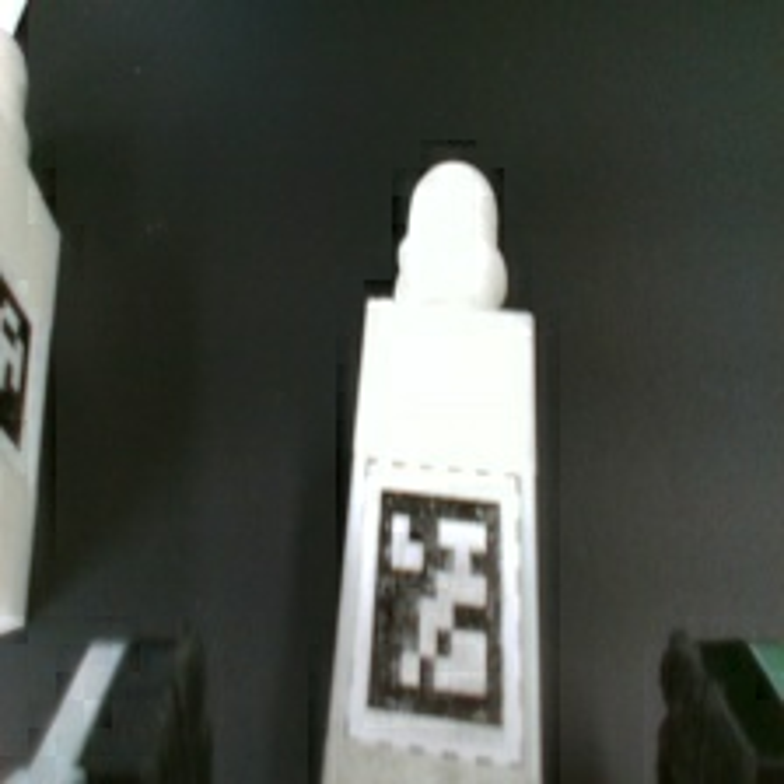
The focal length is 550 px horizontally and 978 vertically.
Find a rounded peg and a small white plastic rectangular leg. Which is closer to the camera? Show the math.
Rounded peg: at (449, 229), depth ≈ 11.5 cm
Small white plastic rectangular leg: at (439, 491), depth ≈ 9.0 cm
Compare the depths: 9.0 < 11.5
Answer: small white plastic rectangular leg
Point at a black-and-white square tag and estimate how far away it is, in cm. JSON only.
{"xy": [439, 603], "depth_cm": 8.5}
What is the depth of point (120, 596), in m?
0.119
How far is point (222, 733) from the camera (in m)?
0.110
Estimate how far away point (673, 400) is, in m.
0.129
